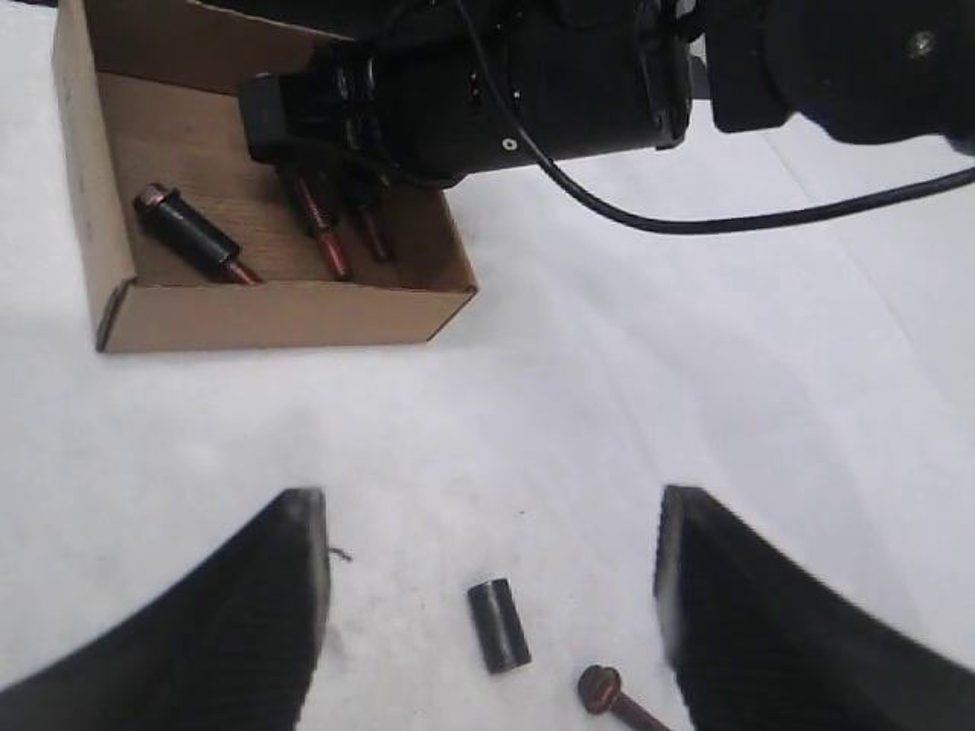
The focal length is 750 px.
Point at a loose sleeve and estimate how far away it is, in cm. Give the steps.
Pixel: (498, 625)
Edges: (476, 632), (520, 619)
Size in pixels = sqrt((520 - 476)**2 + (632 - 619)**2) = 46 px
Actual size ~ 1.8 cm
Depth = focal length * actual size / size in pixels = 750 * 1.8 / 46 = 29.3 cm
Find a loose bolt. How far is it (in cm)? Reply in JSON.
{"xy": [610, 699], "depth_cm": 30.5}
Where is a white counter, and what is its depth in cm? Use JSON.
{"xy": [732, 383], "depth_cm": 47.8}
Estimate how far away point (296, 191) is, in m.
0.356
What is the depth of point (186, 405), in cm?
28.8
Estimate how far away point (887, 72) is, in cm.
20.7
